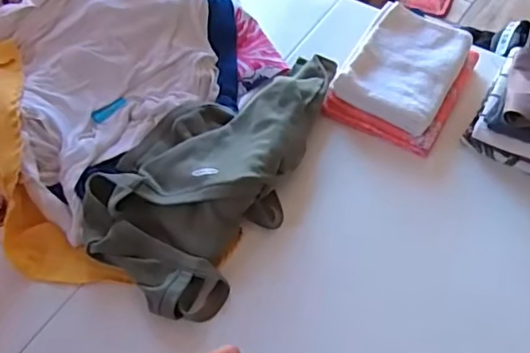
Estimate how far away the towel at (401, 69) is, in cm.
79.7
